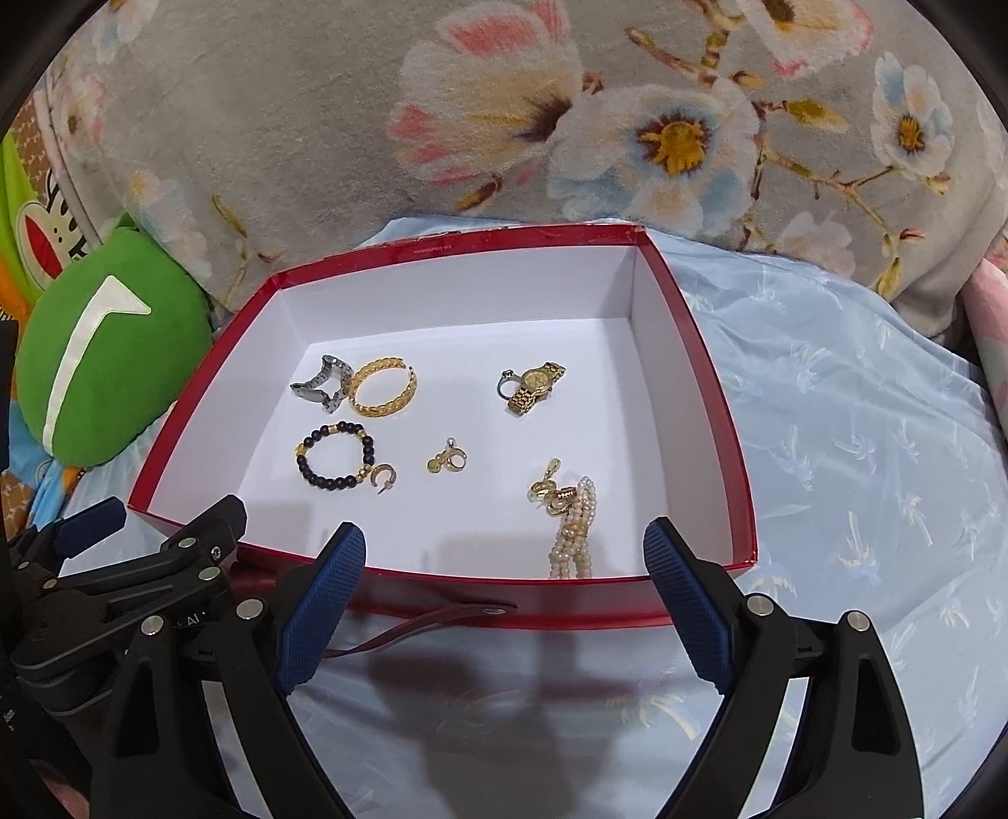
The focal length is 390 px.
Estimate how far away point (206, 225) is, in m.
0.318
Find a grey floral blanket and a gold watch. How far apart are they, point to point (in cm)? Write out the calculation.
Grey floral blanket: at (566, 126), depth ≈ 26.8 cm
Gold watch: at (535, 385), depth ≈ 27.0 cm
Offset across the image ≈ 23.6 cm
Depth offset = 27.0 − 26.8 = 0.2 cm
Total distance = √(offset across the image² + depth offset²) = √(23.6² + 0.2²) = 23.6 cm
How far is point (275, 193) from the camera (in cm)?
30.7
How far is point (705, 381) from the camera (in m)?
0.165
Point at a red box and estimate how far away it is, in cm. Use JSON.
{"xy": [705, 377], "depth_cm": 16.5}
